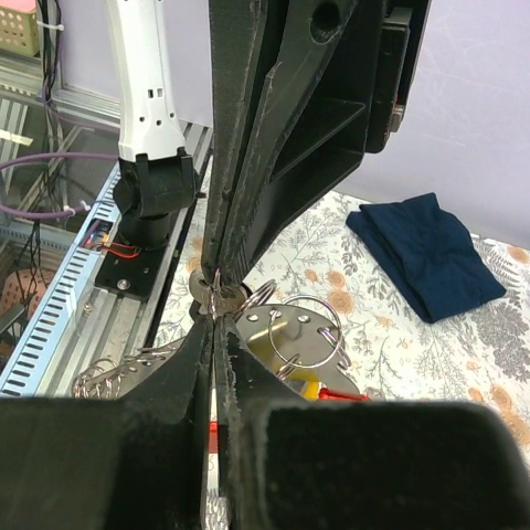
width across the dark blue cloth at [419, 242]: 207 mm
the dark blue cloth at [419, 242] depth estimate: 674 mm
